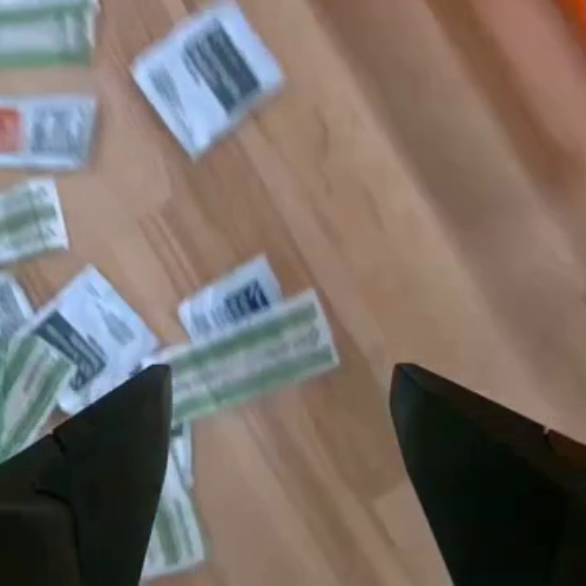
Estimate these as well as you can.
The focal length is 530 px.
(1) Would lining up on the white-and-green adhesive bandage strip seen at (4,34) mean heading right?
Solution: no
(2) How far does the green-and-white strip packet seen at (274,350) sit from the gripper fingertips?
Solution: It's 0.140 metres.
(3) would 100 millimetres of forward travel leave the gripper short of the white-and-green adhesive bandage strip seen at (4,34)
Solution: yes
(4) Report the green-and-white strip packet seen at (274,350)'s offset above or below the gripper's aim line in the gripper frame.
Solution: It's 0.057 metres down.
